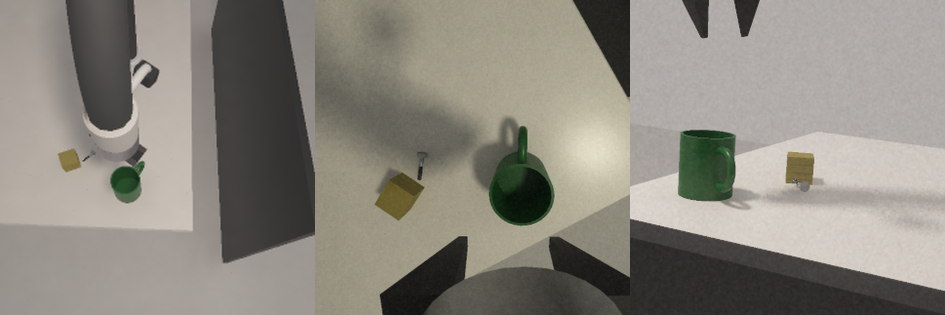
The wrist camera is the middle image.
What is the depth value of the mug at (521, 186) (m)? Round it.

0.34

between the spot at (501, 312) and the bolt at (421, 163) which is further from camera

bolt at (421, 163)

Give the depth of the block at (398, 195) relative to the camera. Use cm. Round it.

34

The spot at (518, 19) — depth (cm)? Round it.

31

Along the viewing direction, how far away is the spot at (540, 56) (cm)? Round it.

31

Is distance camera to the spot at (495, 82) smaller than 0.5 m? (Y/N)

Y

